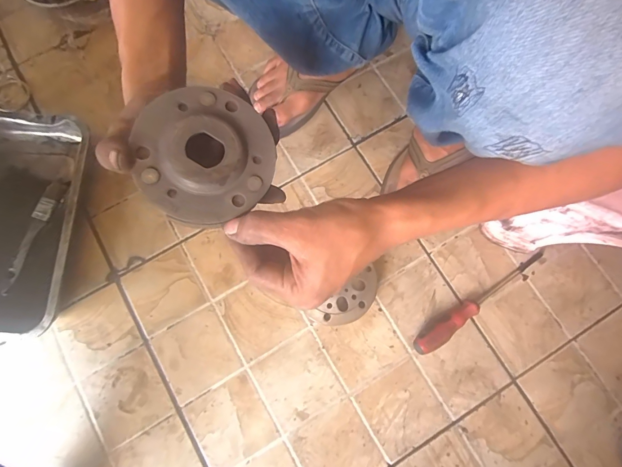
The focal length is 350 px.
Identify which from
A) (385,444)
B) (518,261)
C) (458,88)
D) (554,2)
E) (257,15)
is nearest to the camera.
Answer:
(554,2)

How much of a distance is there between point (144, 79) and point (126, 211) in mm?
268

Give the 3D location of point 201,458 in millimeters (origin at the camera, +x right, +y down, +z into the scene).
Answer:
(-142, 290, 450)

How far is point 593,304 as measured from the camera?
0.494 metres

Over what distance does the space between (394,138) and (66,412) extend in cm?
60.0

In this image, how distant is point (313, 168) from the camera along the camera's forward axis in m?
0.538

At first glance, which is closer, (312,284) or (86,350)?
(312,284)

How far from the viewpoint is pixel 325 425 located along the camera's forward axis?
459 millimetres

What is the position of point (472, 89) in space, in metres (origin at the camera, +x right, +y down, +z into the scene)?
(0.076, -0.068, 0.165)

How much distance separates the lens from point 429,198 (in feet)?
0.838

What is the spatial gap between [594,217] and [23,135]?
2.540ft

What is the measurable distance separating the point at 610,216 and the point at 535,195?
198 mm

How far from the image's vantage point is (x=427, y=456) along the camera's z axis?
45.0 centimetres

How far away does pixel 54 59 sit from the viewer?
0.579 metres

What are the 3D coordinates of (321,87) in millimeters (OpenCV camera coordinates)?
(16, -220, 526)

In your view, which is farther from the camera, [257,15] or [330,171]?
[330,171]

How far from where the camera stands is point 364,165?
542mm

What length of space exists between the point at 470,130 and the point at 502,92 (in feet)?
0.113

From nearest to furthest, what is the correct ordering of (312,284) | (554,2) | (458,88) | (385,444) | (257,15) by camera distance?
(554,2) → (458,88) → (312,284) → (257,15) → (385,444)

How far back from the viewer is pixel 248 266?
0.854ft

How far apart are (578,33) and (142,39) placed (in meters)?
0.328

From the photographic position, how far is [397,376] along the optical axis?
473 millimetres

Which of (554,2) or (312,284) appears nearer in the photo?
(554,2)
